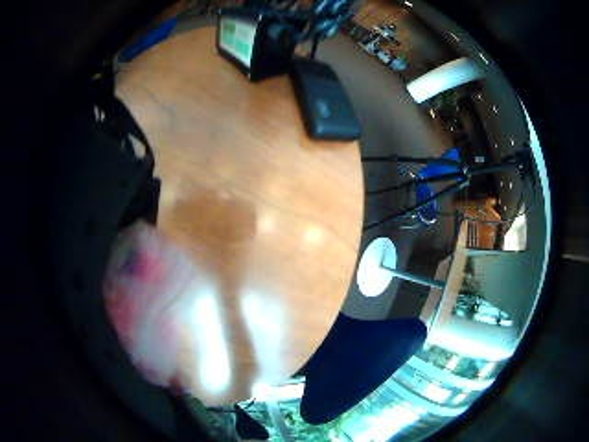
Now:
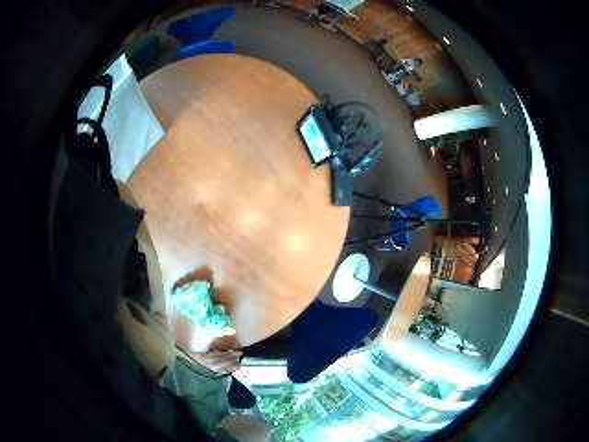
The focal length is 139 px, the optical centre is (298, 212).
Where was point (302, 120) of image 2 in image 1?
[215, 31]
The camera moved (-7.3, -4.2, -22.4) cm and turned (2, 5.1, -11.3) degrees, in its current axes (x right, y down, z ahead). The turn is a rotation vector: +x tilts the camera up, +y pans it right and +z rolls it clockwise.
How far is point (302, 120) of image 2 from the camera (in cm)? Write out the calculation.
Match in image 1: (215, 31)
Lens distortion: too large to triangulate
Estimated depth ≈ 27.8 cm
